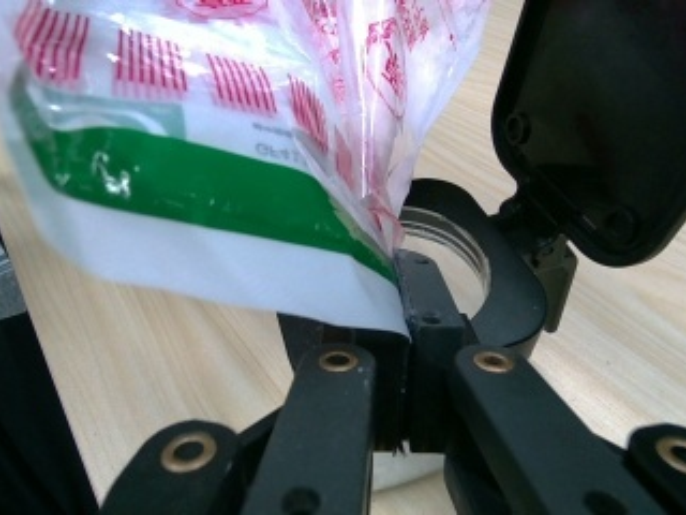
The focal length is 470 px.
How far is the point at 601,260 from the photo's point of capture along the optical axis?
0.121m

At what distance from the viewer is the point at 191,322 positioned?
0.775 ft

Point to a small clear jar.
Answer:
(457, 249)

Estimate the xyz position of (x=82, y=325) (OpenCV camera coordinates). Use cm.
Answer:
(-13.5, 3.5, 24.2)

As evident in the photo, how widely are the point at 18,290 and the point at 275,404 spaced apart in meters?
1.174

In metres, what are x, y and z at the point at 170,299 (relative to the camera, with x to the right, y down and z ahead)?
(-0.091, 0.022, 0.248)

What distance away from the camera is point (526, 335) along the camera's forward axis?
12.0 centimetres

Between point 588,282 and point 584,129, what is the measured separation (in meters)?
0.134

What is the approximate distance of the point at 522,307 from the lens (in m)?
0.126

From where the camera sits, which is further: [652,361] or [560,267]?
[652,361]

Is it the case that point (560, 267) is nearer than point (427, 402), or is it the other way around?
point (427, 402)

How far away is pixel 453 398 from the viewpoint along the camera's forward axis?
2.86 inches

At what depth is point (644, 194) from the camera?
108mm

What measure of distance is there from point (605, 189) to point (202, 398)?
176 millimetres

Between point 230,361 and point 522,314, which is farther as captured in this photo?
point 230,361

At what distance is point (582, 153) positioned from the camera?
0.410ft

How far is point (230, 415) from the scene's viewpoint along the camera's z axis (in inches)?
7.84

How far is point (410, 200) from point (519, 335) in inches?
2.39
